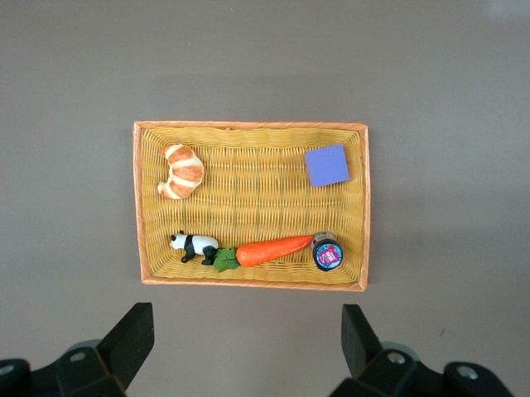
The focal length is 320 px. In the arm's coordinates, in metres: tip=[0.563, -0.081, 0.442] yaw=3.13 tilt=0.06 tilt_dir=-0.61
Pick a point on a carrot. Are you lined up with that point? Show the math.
Carrot: pixel (252, 254)
Going straight down, the gripper lands at: (274, 222)
Error right in the image ≈ -0.038 m
Error up in the image ≈ -0.054 m
Image right, in the arm's axes = (cos(yaw), sin(yaw)) = (cos(3.13), sin(3.13)) = (-1.000, 0.012)
Image up, in the arm's axes = (-sin(yaw), cos(yaw)) = (-0.012, -1.000)
Move = error right × image right + error up × image up = -0.038 × (-1.000, 0.012) + (-0.054) × (-0.012, -1.000) = (0.039, 0.054) m
New position = tip + move = (0.563, -0.081) + (0.039, 0.054) = (0.602, -0.027) m
Length of the move = √(0.039² + 0.054²) = 0.067 m
Lined up (within 0.02 m)? 0.067 ≥ 0.02, so no
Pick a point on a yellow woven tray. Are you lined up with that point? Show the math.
Yellow woven tray: pixel (257, 196)
Going straight down, the gripper lands at: (274, 222)
Error right in the image ≈ -0.032 m
Error up in the image ≈ 0.049 m
Image right, in the arm's axes = (cos(yaw), sin(yaw)) = (cos(3.13), sin(3.13)) = (-1.000, 0.012)
Image up, in the arm's axes = (-sin(yaw), cos(yaw)) = (-0.012, -1.000)
Move = error right × image right + error up × image up = -0.032 × (-1.000, 0.012) + 0.049 × (-0.012, -1.000) = (0.031, -0.049) m
New position = tip + move = (0.563, -0.081) + (0.031, -0.049) = (0.594, -0.130) m
Length of the move = √(0.031² + (-0.049)²) = 0.058 m
Lined up (within 0.02 m)? 0.058 ≥ 0.02, so no
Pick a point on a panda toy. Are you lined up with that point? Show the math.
Panda toy: pixel (204, 246)
Going straight down, the gripper lands at: (274, 222)
Error right in the image ≈ -0.125 m
Error up in the image ≈ -0.038 m
Image right, in the arm's axes = (cos(yaw), sin(yaw)) = (cos(3.13), sin(3.13)) = (-1.000, 0.012)
Image up, in the arm's axes = (-sin(yaw), cos(yaw)) = (-0.012, -1.000)
Move = error right × image right + error up × image up = -0.125 × (-1.000, 0.012) + (-0.038) × (-0.012, -1.000) = (0.125, 0.036) m
New position = tip + move = (0.563, -0.081) + (0.125, 0.036) = (0.688, -0.045) m
Length of the move = √(0.125² + 0.036²) = 0.130 m
Lined up (within 0.02 m)? 0.130 ≥ 0.02, so no
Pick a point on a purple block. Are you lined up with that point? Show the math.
Purple block: pixel (326, 165)
Going straight down, the gripper lands at: (274, 222)
Error right in the image ≈ 0.090 m
Error up in the image ≈ 0.100 m
Image right, in the arm's axes = (cos(yaw), sin(yaw)) = (cos(3.13), sin(3.13)) = (-1.000, 0.012)
Image up, in the arm's axes = (-sin(yaw), cos(yaw)) = (-0.012, -1.000)
Move = error right × image right + error up × image up = 0.090 × (-1.000, 0.012) + 0.100 × (-0.012, -1.000) = (-0.091, -0.099) m
New position = tip + move = (0.563, -0.081) + (-0.091, -0.099) = (0.472, -0.180) m
Length of the move = √((-0.091)² + (-0.099)²) = 0.134 m
Lined up (within 0.02 m)? 0.134 ≥ 0.02, so no
